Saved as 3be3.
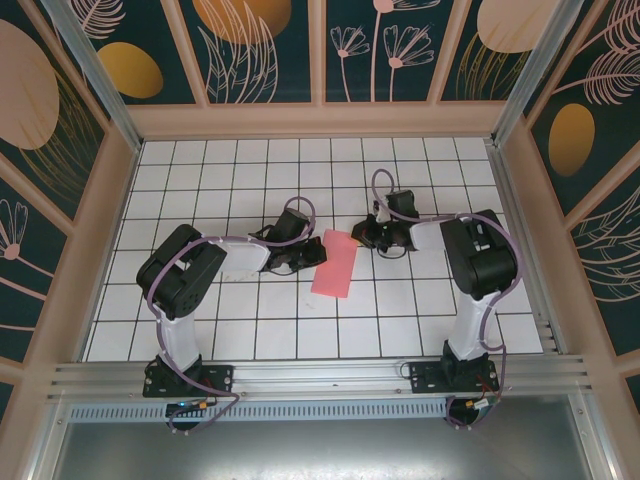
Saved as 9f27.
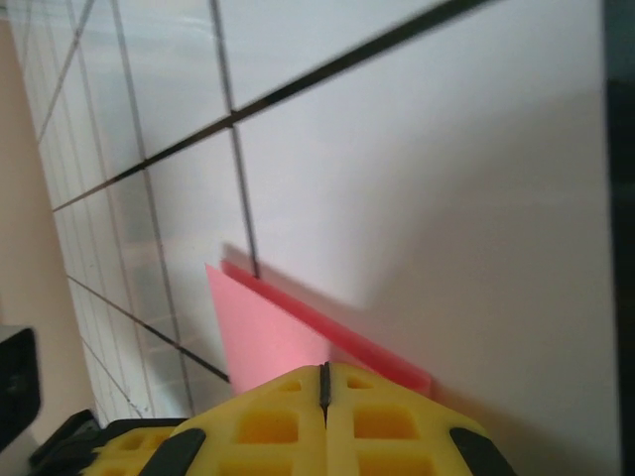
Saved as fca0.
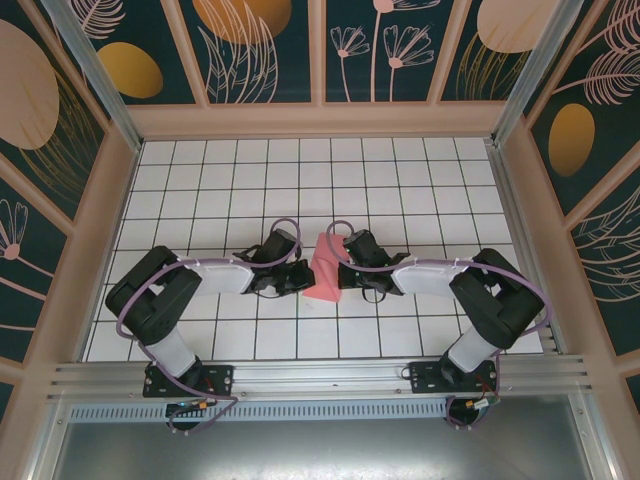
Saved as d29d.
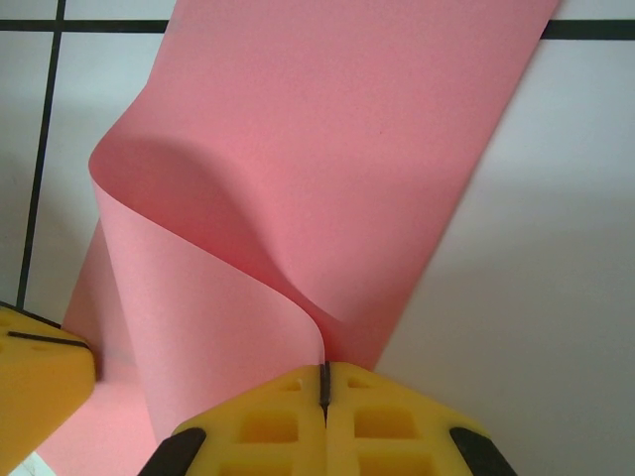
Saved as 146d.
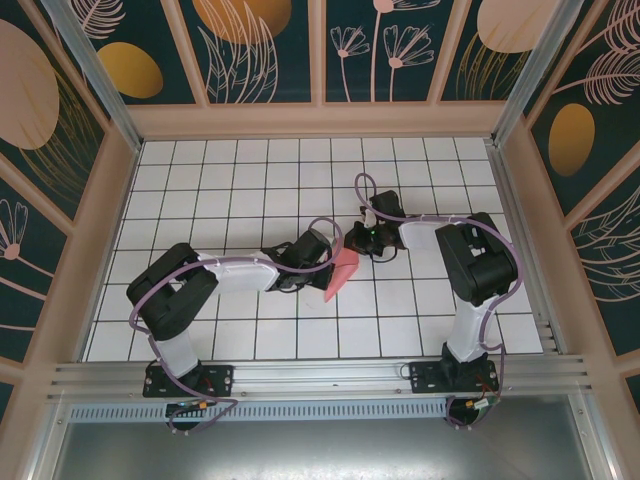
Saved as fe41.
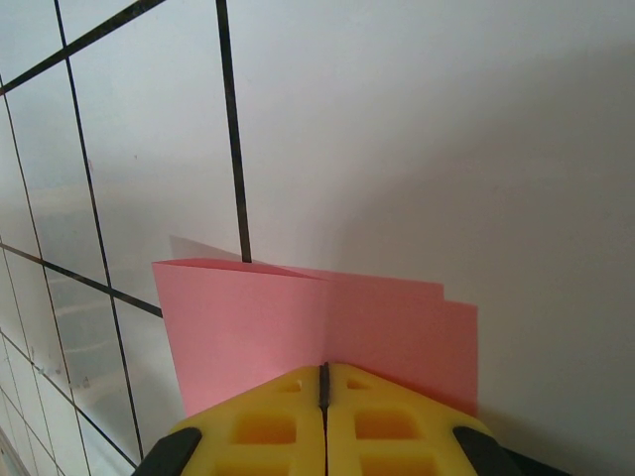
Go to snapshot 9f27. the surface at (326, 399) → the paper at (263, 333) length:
2.3 inches.
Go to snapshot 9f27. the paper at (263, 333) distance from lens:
5.1 inches.
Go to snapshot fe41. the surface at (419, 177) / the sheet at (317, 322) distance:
1.6 inches.
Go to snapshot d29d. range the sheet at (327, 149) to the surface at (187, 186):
1.6 inches.
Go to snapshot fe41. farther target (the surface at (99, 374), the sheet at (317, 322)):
The surface at (99, 374).
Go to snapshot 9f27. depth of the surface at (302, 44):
3.6 inches.
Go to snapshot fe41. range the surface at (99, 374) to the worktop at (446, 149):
8.7 inches.
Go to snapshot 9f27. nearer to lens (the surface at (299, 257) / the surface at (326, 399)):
The surface at (326, 399).
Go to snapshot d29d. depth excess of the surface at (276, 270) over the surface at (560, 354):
0.8 inches.
